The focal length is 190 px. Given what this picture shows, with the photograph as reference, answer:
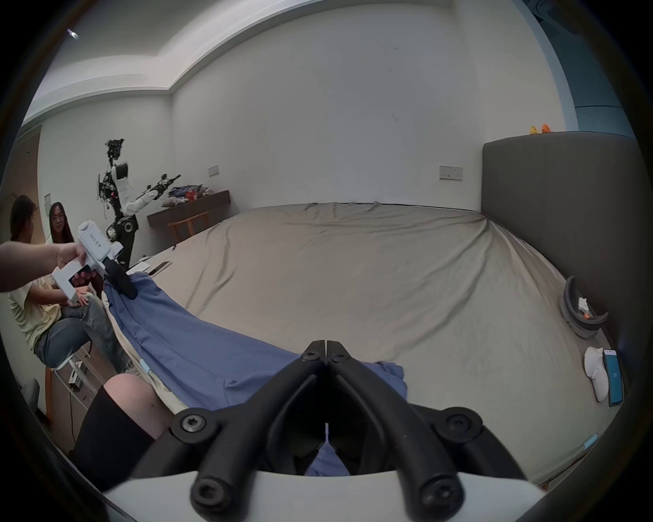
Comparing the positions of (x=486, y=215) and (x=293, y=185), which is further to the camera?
(x=293, y=185)

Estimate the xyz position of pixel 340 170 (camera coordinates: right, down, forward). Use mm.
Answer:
(108, -682, 1341)

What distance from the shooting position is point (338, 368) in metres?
0.080

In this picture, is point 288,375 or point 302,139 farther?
point 302,139

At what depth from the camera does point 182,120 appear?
148.3cm

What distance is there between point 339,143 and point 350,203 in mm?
465

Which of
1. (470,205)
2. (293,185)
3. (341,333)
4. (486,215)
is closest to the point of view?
(341,333)

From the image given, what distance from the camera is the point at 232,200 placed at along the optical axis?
1795mm

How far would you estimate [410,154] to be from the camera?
1.122 meters

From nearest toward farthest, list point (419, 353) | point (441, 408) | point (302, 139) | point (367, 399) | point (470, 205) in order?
1. point (367, 399)
2. point (441, 408)
3. point (419, 353)
4. point (470, 205)
5. point (302, 139)

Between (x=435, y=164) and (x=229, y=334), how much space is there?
4.786 feet

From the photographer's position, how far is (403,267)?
0.515 metres

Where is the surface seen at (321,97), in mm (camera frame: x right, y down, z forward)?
(-37, -1228, 1102)

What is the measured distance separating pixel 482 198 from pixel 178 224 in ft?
7.868

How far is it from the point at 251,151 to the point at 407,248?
1.588 meters

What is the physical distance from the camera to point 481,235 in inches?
26.49

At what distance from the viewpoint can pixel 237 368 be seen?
0.260 meters

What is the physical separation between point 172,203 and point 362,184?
1.741m

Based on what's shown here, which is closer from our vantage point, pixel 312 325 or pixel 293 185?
pixel 312 325

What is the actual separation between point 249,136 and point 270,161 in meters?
0.343

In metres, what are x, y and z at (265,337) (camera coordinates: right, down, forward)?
(-0.118, 0.146, 0.341)

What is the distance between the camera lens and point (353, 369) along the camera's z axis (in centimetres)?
7.8

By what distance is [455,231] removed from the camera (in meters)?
0.728
